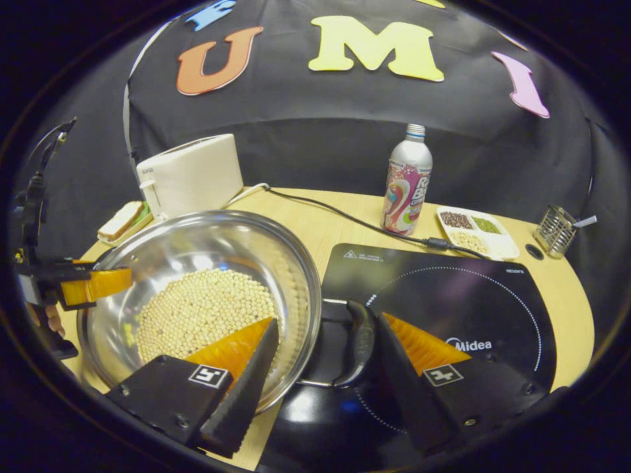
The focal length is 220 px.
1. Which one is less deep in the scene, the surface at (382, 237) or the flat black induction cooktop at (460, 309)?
The flat black induction cooktop at (460, 309).
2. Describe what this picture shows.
A gripper reaches over a wooden table holding a metal pan of pale round beans or beads, a black Midea cooktop, a white toaster, a metal bottle, a divided dish and a grater, with colourful letters on a black curtain behind.
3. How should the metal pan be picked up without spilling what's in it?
Grip the black handle firmly and keep it level.
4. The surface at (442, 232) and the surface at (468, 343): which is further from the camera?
The surface at (442, 232).
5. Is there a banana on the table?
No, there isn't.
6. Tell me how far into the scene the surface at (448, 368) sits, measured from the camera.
2.4 inches.
